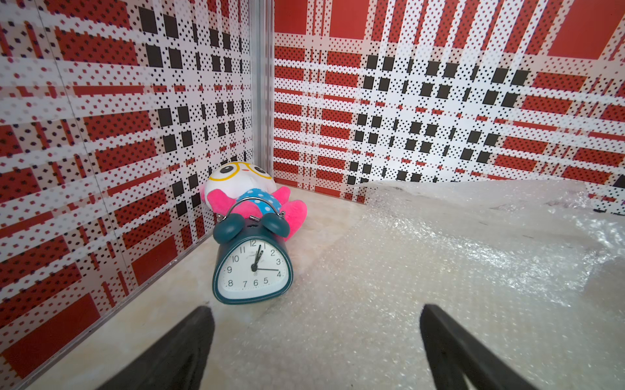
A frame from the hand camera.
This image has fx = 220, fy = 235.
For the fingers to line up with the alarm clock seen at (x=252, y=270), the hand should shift 2.7 in to the left.
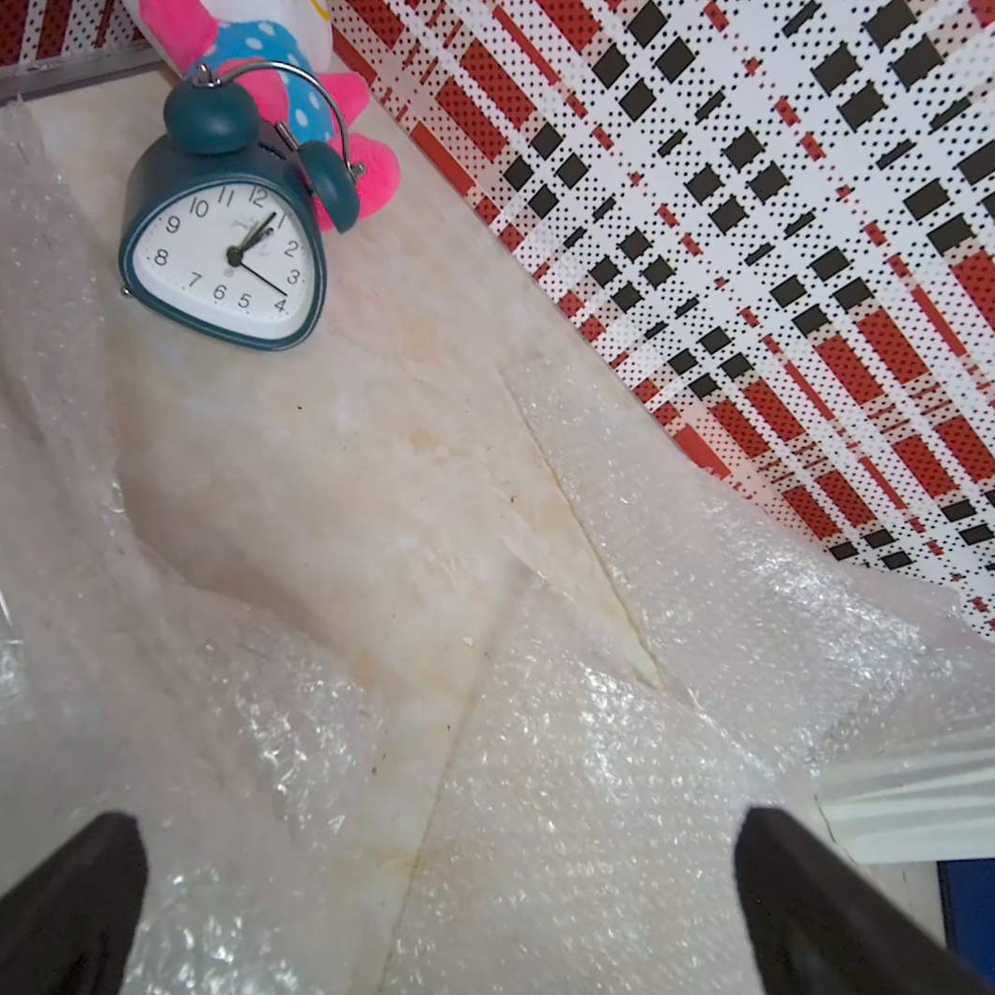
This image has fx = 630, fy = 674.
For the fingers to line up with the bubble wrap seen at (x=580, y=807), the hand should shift 2.9 in to the right.
